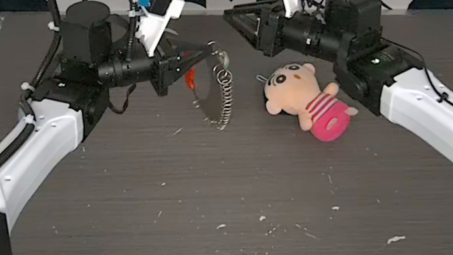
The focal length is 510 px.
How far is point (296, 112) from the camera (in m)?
1.009
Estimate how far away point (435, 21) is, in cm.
126.7
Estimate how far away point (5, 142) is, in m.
0.540
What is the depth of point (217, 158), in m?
0.989
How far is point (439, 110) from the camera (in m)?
0.557
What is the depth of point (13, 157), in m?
0.518
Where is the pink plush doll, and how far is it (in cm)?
(292, 88), 100.4 cm
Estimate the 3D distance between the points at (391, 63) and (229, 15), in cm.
24.9
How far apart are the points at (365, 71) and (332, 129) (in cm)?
36.9
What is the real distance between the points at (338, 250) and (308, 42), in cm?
40.6
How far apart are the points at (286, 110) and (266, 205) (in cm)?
19.1
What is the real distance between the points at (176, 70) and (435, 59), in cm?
35.6
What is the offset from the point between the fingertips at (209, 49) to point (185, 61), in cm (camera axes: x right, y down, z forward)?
-3.6, 1.9, -0.9
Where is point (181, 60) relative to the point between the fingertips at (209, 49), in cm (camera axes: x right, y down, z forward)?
-4.2, 1.8, -0.5
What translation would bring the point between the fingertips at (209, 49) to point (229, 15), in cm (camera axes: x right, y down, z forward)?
3.1, -5.0, -1.7
